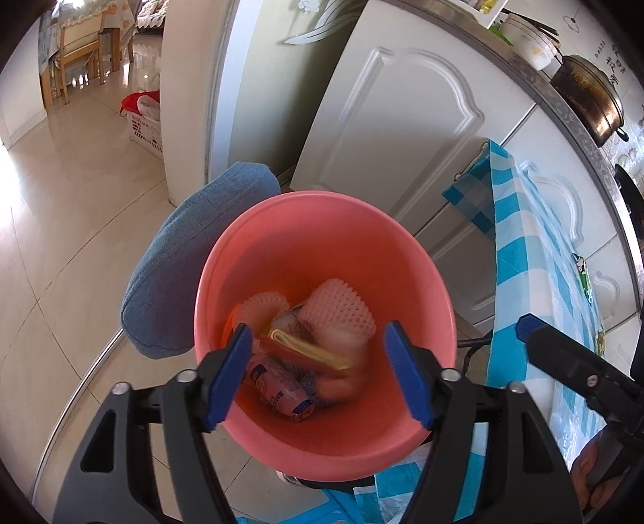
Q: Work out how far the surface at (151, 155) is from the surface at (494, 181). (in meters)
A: ~1.153 m
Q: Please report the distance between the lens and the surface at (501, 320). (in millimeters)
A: Its depth is about 173 mm.
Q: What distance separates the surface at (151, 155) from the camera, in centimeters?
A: Close to 79.6 cm.
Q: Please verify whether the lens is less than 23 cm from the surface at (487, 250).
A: nope
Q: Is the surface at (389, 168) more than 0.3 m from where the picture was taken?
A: yep
